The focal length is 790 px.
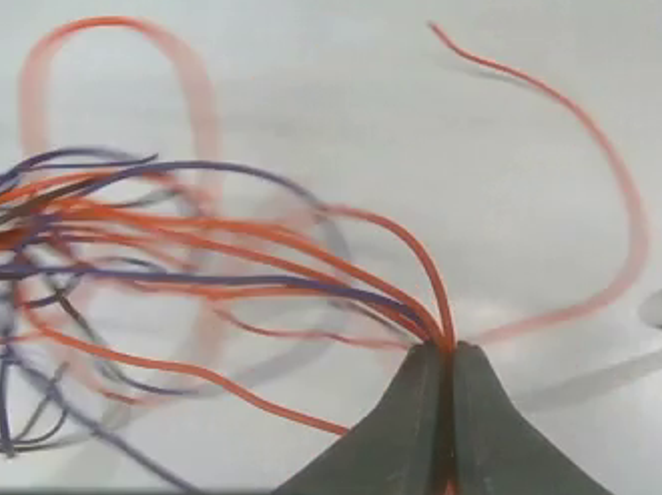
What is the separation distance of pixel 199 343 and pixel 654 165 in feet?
0.683

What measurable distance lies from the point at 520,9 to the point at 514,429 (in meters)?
0.267

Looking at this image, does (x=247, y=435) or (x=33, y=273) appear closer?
(x=247, y=435)

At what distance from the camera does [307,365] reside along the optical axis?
0.340m

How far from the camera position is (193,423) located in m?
0.353

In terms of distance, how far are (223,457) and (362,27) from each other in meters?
0.196

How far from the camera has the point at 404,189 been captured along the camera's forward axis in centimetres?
33.6

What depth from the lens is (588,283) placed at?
309 millimetres

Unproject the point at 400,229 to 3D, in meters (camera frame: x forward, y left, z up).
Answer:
(0.335, -0.030, 0.008)

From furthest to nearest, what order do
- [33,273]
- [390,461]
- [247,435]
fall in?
[33,273] → [247,435] → [390,461]

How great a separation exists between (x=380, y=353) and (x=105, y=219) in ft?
0.459

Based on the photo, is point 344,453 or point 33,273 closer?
point 344,453

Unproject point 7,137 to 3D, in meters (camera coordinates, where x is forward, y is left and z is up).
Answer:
(0.394, 0.148, 0.051)

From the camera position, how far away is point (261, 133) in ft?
1.174

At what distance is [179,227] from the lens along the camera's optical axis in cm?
36.3

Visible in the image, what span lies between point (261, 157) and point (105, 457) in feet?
0.493

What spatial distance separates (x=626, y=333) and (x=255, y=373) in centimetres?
15.8

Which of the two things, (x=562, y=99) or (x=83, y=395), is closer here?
(x=562, y=99)

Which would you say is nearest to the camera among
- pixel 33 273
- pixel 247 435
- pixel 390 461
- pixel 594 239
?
pixel 390 461

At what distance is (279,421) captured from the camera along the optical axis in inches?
13.44

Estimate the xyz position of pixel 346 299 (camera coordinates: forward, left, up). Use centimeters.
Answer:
(33.9, -0.7, -2.1)

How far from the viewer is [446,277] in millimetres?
326

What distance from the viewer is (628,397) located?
0.300 meters
